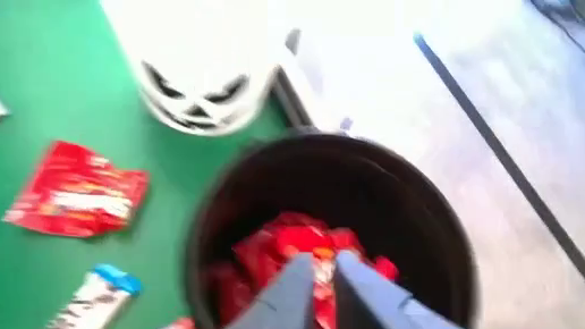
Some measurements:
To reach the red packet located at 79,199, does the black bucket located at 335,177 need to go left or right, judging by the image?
left
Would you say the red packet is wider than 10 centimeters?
no
